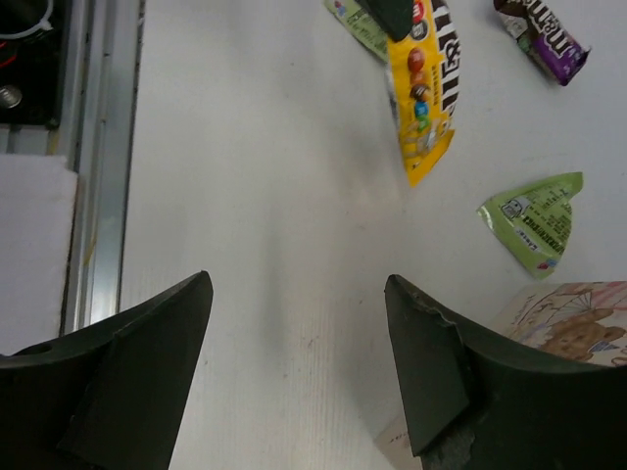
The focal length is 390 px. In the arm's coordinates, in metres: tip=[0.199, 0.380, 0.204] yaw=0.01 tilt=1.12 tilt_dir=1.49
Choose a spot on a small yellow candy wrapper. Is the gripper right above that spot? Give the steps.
Small yellow candy wrapper: at (423, 72)
Going straight down, the gripper lands at: (266, 307)
Gap right in the image ≈ 0.087 m
Gap up in the image ≈ 0.145 m
Image right, in the arm's axes = (cos(yaw), sin(yaw)) = (cos(0.01), sin(0.01)) = (1.000, 0.010)
Image up, in the arm's axes = (-sin(yaw), cos(yaw)) = (-0.010, 1.000)
Move = gap right · image right + gap up · image up = 0.087 · (1.000, 0.010) + 0.145 · (-0.010, 1.000) = (0.086, 0.146) m
Goal = tip + move = (0.199, 0.380) + (0.086, 0.146) = (0.285, 0.526) m
Length of the move = √(0.086² + 0.146²) = 0.169 m
Lined up (within 0.02 m)? 0.169 ≥ 0.02, so no
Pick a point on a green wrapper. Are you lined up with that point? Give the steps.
Green wrapper: at (530, 217)
Going straight down, the gripper lands at: (266, 307)
Gap right in the image ≈ 0.243 m
Gap up in the image ≈ 0.086 m
Image right, in the arm's axes = (cos(yaw), sin(yaw)) = (cos(0.01), sin(0.01)) = (1.000, 0.010)
Image up, in the arm's axes = (-sin(yaw), cos(yaw)) = (-0.010, 1.000)
Move = gap right · image right + gap up · image up = 0.243 · (1.000, 0.010) + 0.086 · (-0.010, 1.000) = (0.242, 0.088) m
Goal = tip + move = (0.199, 0.380) + (0.242, 0.088) = (0.441, 0.468) m
Length of the move = √(0.242² + 0.088²) = 0.258 m
Lined up (within 0.02 m)? 0.258 ≥ 0.02, so no
